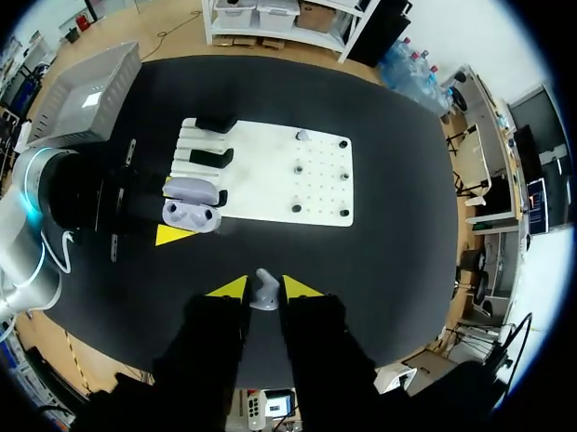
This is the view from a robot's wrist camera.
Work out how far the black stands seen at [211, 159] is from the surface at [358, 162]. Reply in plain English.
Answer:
The segment joining the black stands seen at [211, 159] and the surface at [358, 162] has a length of 0.248 m.
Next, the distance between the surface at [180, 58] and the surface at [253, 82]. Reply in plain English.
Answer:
The distance separating the surface at [180, 58] and the surface at [253, 82] is roughly 0.200 m.
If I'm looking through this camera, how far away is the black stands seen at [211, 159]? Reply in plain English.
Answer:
From the lens, the black stands seen at [211, 159] is about 0.254 m away.
